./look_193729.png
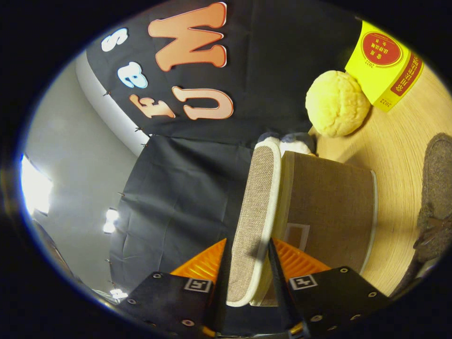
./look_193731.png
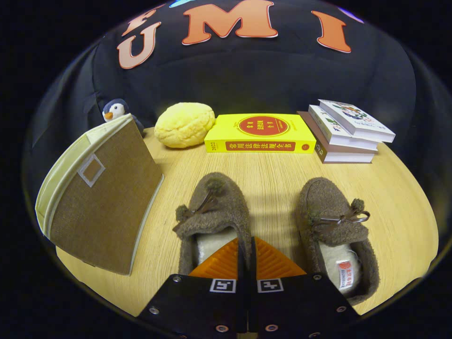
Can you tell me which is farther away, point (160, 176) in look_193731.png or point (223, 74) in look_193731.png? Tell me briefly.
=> Point (223, 74) in look_193731.png, by depth.
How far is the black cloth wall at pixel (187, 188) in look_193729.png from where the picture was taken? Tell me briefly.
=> The depth is 1023mm.
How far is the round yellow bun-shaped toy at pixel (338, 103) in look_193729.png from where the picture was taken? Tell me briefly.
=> I'd say 188mm.
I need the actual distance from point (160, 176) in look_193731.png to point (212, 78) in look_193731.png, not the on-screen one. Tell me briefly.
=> 454mm or so.
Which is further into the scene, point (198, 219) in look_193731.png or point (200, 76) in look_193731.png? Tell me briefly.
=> Point (200, 76) in look_193731.png.
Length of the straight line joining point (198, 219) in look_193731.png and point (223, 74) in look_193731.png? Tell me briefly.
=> Around 561mm, point to point.
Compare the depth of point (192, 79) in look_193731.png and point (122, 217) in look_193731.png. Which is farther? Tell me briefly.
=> Point (192, 79) in look_193731.png, I'd say.
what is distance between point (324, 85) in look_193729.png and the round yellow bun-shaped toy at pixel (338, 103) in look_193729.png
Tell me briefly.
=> My estimate is 49mm.
